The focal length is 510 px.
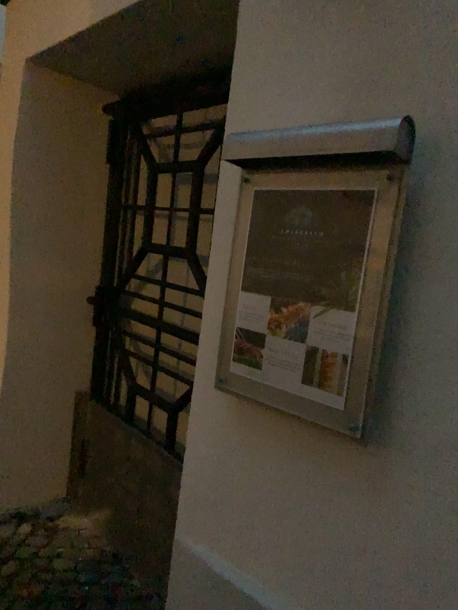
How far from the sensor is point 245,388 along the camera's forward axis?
44.4 inches

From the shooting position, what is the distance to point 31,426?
2477 millimetres

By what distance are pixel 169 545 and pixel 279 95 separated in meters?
1.64

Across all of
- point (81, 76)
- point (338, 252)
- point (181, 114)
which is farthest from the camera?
point (81, 76)

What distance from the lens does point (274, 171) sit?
3.56ft

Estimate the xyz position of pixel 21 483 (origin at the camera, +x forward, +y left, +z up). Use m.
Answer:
(2.49, 1.02, -0.91)

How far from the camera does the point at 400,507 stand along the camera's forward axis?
0.94m

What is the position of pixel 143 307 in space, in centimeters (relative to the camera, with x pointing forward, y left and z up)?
(235, 39, -4)

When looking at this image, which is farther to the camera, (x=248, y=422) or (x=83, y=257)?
(x=83, y=257)

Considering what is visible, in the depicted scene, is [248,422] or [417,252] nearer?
[417,252]

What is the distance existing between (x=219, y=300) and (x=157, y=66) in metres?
1.28

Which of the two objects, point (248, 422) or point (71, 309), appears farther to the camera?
point (71, 309)

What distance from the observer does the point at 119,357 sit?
249 centimetres

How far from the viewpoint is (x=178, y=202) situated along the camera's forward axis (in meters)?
2.18

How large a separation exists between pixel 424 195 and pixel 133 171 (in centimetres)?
182

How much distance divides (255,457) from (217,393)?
18 centimetres

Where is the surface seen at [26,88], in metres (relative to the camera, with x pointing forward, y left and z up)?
(2.26, 0.90, 0.94)

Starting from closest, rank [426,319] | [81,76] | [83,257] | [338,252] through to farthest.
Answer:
[426,319], [338,252], [81,76], [83,257]

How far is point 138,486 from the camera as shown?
210 cm

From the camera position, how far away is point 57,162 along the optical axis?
237 cm

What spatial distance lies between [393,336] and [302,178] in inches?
14.3

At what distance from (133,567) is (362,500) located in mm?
1455

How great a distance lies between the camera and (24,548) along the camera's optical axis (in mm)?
2188
